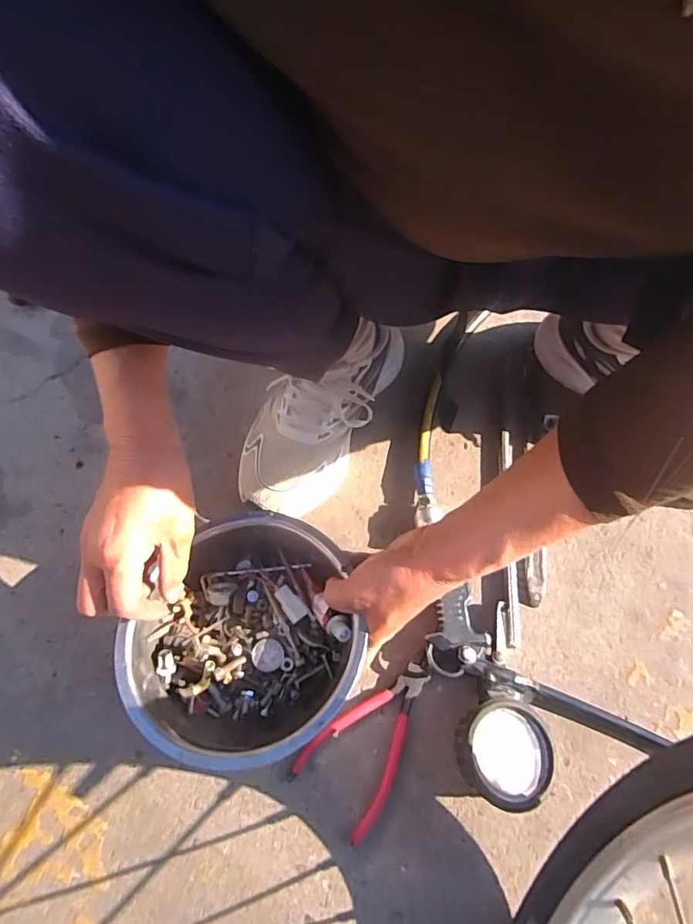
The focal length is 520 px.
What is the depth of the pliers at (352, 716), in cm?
42.4
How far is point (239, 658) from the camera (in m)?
0.374
